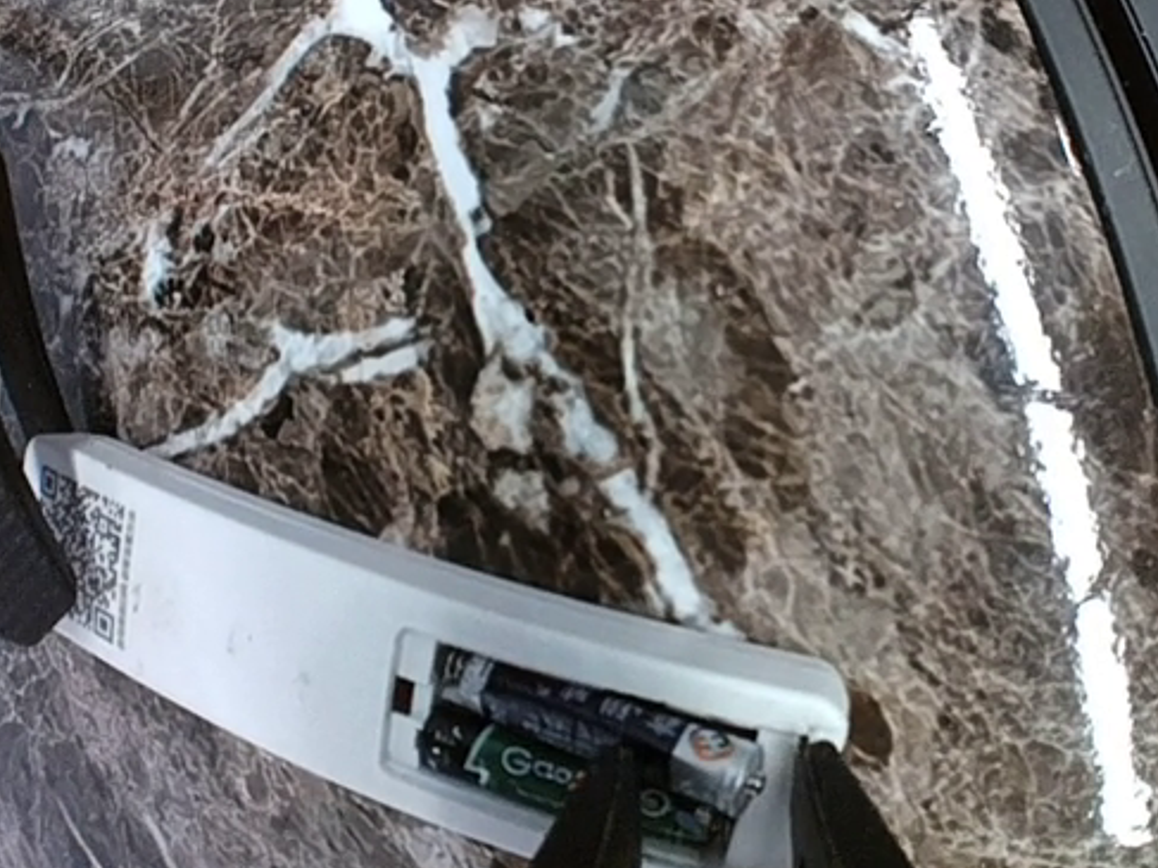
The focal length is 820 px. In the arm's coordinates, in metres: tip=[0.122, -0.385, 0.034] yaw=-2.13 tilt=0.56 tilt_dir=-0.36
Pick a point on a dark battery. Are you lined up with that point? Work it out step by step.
Dark battery: pixel (709, 764)
Spot straight below the gripper: (719, 772)
Offset right in the image ≈ -0.001 m
Offset up in the image ≈ 0.000 m
Image right, in the arm's axes = (cos(yaw), sin(yaw)) = (cos(-2.13), sin(-2.13)) = (-0.531, -0.848)
Image up, in the arm's axes = (-sin(yaw), cos(yaw)) = (0.848, -0.531)
Move = offset right × image right + offset up × image up = -0.001 × (-0.531, -0.848) + 0.000 × (0.848, -0.531) = (0.001, 0.001) m
New position = tip + move = (0.122, -0.385) + (0.001, 0.001) = (0.123, -0.384) m
Length of the move = √(0.001² + 0.001²) = 0.001 m
Lined up (within 0.02 m)? 0.001 < 0.02, so yes
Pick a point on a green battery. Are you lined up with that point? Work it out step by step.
Green battery: pixel (467, 747)
Spot straight below the gripper: (719, 772)
Offset right in the image ≈ -0.035 m
Offset up in the image ≈ -0.001 m
Image right, in the arm's axes = (cos(yaw), sin(yaw)) = (cos(-2.13), sin(-2.13)) = (-0.531, -0.848)
Image up, in the arm's axes = (-sin(yaw), cos(yaw)) = (0.848, -0.531)
Move = offset right × image right + offset up × image up = -0.035 × (-0.531, -0.848) + (-0.001) × (0.848, -0.531) = (0.018, 0.030) m
New position = tip + move = (0.122, -0.385) + (0.018, 0.030) = (0.140, -0.355) m
Length of the move = √(0.018² + 0.030²) = 0.035 m
Lined up (within 0.02 m)? 0.035 ≥ 0.02, so no
